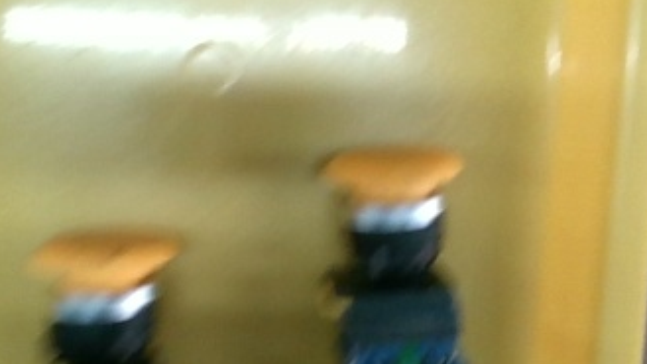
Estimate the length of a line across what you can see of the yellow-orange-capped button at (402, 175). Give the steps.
Physical span ≈ 4.0 cm
Edge pixels: (321, 175), (457, 175)
Span in the image = 457 - 321 = 136 px
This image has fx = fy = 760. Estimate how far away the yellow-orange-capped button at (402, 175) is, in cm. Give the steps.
Depth = focal length * physical span / span in the image = 760 * 4.0 / 136 = 22.4 cm
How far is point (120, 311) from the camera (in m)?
0.208
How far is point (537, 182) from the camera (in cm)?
24.5
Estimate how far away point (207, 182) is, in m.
0.235
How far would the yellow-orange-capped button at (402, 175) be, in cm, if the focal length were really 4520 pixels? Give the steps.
Depth = focal length * physical span / span in the image = 4520 * 4.0 / 136 = 132.9 cm
